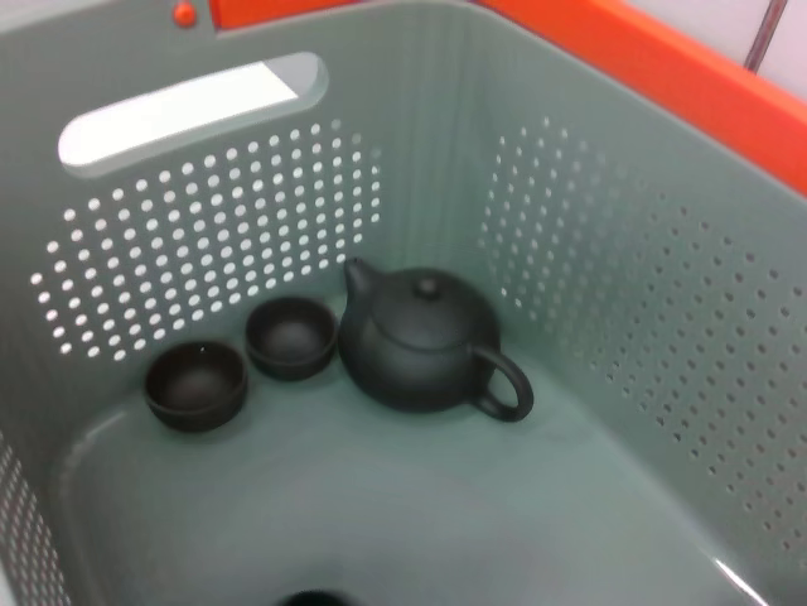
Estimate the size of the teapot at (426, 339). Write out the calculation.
Physical size ≈ 8.3 cm
Endpoints: (340, 332), (499, 345)
Size in the image = √((499 - 340)² + (345 - 332)²) = 160 px
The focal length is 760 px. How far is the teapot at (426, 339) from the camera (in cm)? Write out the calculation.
Depth = focal length × physical size / size in the image = 760 × 8.3 / 160 = 39.4 cm
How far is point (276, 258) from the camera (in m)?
0.393
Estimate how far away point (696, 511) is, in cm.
36.1
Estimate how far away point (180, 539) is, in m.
0.342
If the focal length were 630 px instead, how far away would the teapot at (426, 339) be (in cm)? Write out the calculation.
Depth = focal length × physical size / size in the image = 630 × 8.3 / 160 = 32.7 cm
